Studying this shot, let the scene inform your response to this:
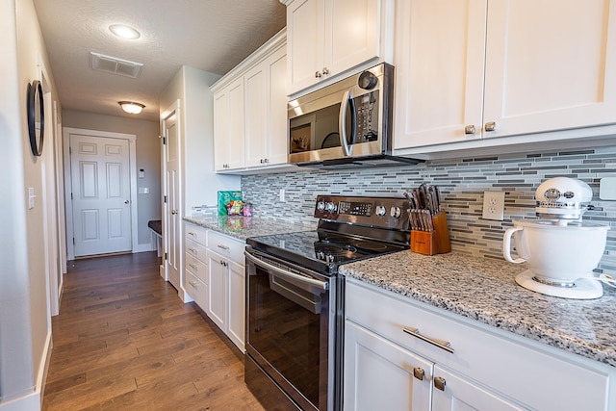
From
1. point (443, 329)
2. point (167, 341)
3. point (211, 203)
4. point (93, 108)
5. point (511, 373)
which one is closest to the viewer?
point (511, 373)

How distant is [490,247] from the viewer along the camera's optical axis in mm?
1249

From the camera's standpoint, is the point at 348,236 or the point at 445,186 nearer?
the point at 445,186

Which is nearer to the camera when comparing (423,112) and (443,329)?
(443,329)

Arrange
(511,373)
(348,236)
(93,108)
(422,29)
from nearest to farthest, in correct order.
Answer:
(511,373) < (422,29) < (348,236) < (93,108)

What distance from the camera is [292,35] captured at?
5.67 feet

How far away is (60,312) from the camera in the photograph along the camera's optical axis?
2668mm

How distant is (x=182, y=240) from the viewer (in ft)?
9.89

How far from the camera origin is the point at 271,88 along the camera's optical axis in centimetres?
211

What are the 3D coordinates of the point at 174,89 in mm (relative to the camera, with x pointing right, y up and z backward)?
(-1469, 1273, -3186)

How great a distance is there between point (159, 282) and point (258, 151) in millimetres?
2338

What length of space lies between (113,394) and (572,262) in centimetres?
220

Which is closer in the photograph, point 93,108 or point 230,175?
point 230,175

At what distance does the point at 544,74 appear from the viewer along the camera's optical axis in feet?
2.81

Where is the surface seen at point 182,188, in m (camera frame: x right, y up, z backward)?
(-1.29, 0.18, -2.98)

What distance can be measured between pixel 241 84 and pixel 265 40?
413mm

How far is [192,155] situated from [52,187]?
132 centimetres

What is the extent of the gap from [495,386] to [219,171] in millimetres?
2792

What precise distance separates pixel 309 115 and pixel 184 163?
1807 millimetres

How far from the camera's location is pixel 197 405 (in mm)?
1557

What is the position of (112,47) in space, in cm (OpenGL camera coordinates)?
(-171, 138, -253)

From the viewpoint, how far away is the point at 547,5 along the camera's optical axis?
0.84m

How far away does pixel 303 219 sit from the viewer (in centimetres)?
231
